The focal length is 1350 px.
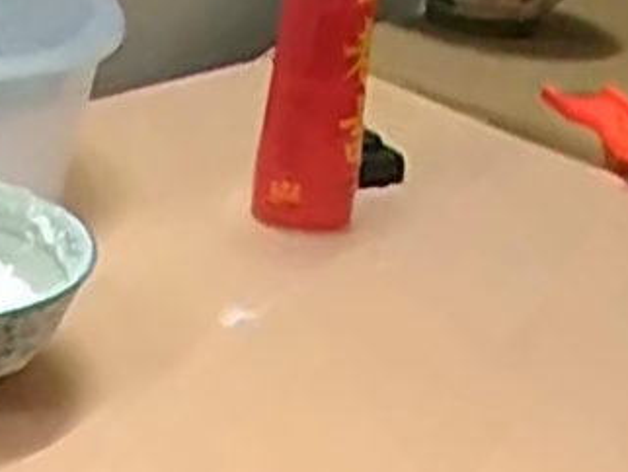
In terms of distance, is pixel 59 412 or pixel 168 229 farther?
pixel 168 229

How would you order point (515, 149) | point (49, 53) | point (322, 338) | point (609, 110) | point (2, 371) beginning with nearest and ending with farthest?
point (2, 371) < point (322, 338) < point (49, 53) < point (515, 149) < point (609, 110)

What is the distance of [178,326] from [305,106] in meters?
0.18

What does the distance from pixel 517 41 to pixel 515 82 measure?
0.35 m

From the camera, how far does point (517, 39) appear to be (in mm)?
1382

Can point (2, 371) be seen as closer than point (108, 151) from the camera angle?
Yes

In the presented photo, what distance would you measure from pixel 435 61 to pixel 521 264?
1.386 ft

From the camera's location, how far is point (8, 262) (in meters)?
0.64

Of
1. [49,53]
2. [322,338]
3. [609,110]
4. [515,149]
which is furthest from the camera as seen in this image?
[609,110]

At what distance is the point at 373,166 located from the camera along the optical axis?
91.9 cm

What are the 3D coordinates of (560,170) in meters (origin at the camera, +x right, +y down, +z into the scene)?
(0.163, -0.043, 0.901)

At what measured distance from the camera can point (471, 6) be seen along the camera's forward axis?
1.22 m

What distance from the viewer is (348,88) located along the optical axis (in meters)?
0.79

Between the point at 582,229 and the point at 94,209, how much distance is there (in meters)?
0.29

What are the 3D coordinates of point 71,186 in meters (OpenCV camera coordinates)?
(-0.147, -0.030, 0.813)

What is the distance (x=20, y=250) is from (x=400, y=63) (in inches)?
23.05

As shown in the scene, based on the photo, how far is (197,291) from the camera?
2.342ft

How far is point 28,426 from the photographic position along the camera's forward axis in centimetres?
57.0

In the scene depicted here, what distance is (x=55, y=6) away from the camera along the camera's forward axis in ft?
2.50

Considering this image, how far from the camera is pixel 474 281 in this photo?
0.71m

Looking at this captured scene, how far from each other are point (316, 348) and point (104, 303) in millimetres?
115

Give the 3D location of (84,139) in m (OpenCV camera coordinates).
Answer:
(-0.139, -0.059, 0.815)

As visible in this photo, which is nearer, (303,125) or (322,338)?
(322,338)
